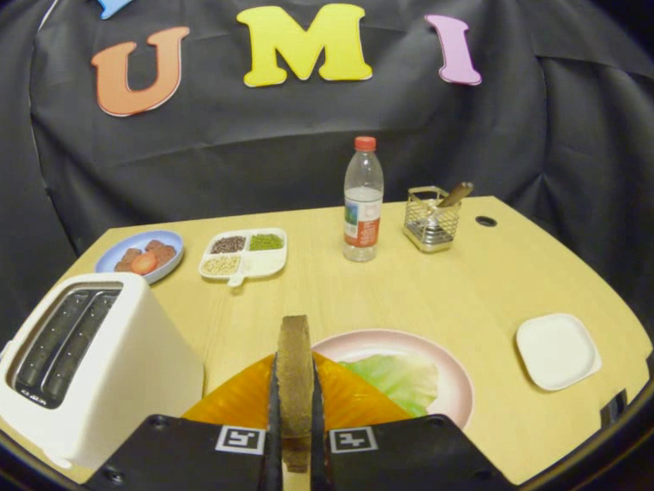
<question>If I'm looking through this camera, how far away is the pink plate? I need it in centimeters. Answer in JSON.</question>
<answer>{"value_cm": 24.3}</answer>
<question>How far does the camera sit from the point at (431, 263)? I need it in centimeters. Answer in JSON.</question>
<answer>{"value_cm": 47.8}</answer>
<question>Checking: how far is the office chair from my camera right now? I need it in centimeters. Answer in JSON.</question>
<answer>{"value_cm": null}</answer>
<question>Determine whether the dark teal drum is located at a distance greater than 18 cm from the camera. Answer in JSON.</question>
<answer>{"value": null}</answer>
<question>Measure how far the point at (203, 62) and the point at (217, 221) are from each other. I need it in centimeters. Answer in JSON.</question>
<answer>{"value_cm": 51.7}</answer>
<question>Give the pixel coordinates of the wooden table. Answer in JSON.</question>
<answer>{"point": [416, 290]}</answer>
